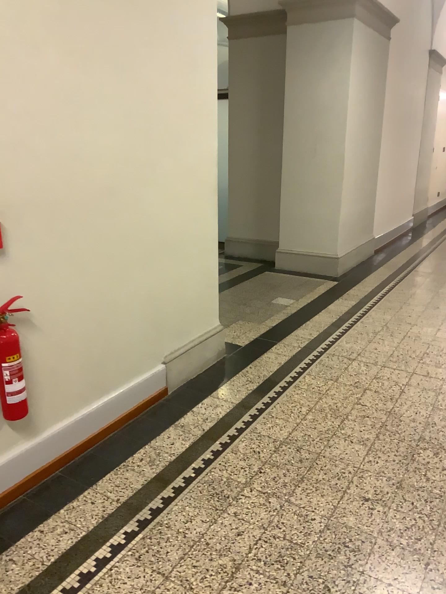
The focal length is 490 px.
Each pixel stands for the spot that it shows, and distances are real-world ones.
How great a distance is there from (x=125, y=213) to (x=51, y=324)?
2.34 feet

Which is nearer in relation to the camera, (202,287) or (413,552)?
(413,552)

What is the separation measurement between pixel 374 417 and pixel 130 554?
1566mm

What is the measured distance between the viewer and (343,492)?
2.24m

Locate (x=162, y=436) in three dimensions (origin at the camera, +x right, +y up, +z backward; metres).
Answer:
(-0.32, -0.79, -2.67)

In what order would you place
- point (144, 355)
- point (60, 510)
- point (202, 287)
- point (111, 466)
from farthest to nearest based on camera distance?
point (202, 287) → point (144, 355) → point (111, 466) → point (60, 510)

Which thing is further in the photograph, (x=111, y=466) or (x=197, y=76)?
(x=197, y=76)

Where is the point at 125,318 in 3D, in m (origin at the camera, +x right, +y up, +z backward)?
(-0.54, -0.15, -2.75)

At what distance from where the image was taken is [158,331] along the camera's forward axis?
304cm

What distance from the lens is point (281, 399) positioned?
3059 millimetres

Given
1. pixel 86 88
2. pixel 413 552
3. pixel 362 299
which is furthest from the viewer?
pixel 362 299

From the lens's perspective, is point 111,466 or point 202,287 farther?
point 202,287

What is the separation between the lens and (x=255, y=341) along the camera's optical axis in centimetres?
391

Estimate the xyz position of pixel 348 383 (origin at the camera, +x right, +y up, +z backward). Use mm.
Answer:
(833, -609, -3250)

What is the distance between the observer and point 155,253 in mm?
2898

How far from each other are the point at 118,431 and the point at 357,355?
6.14 ft

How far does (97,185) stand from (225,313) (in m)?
2.29

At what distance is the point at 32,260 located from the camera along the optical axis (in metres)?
2.16

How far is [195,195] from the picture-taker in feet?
10.5

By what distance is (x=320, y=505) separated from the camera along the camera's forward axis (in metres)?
2.16

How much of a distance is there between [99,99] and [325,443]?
81.4 inches

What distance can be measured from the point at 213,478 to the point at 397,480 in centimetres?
86

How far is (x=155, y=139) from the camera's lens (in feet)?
8.98
